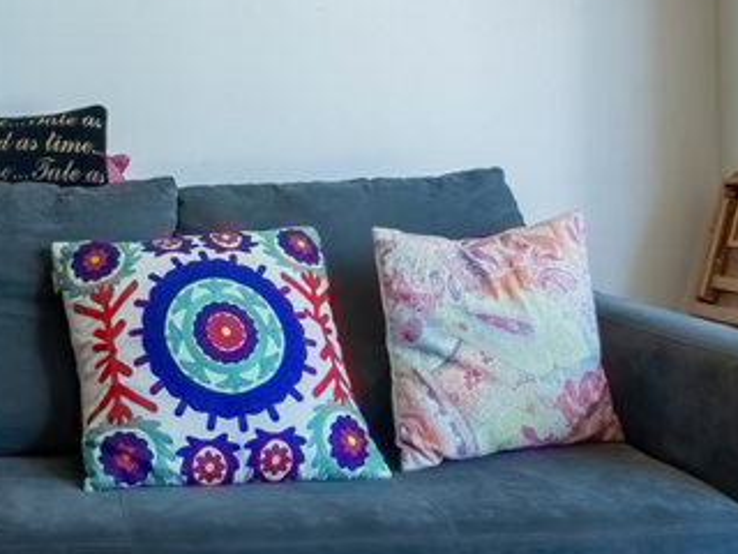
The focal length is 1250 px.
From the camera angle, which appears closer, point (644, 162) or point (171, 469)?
point (171, 469)

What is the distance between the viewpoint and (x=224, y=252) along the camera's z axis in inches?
79.8

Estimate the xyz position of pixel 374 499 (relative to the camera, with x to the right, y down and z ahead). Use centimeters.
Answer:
(0, 31, 178)

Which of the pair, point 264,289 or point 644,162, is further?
point 644,162

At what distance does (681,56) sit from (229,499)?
1601 mm

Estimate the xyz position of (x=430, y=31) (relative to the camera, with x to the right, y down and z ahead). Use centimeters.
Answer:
(12, -53, 273)

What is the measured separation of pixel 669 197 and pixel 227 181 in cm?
97

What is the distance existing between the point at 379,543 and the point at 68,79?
1.36 metres

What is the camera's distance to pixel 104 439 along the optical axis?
1.85 m

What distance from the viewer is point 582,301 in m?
2.16

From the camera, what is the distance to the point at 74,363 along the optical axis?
2.09m

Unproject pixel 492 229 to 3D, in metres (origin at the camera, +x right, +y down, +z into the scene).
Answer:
(0.22, -0.09, 2.35)

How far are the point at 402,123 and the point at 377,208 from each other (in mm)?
459

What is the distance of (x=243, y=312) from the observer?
196 centimetres

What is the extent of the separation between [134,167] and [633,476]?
1.25m

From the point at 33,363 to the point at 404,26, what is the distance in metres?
1.13

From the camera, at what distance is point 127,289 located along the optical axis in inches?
77.6

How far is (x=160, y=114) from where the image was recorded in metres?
2.62

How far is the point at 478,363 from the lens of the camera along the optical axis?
2064 mm

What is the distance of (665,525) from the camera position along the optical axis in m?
1.74
